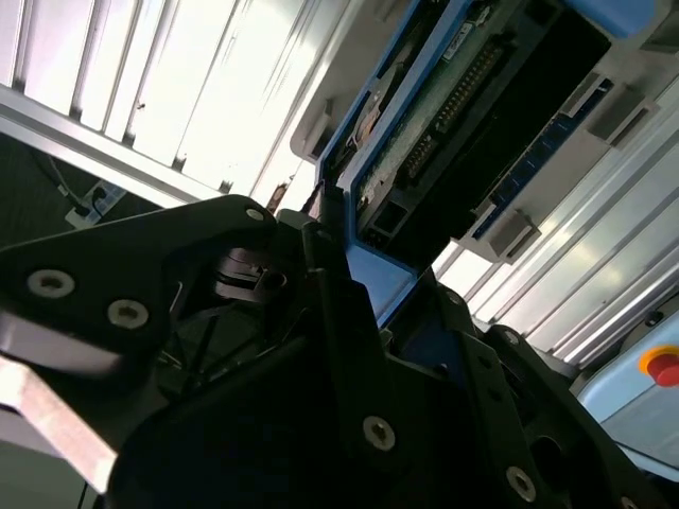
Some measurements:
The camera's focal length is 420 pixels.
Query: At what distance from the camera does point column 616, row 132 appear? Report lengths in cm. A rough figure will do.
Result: Roughly 28cm from the viewpoint.
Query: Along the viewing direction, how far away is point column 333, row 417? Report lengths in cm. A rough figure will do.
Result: Depth: 7cm.
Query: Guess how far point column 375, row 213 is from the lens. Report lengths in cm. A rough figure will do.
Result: The depth is 12cm.
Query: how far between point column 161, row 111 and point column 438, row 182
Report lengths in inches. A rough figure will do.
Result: About 10in.
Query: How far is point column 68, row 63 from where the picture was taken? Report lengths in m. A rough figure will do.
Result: 0.29m.
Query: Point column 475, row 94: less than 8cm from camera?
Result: No
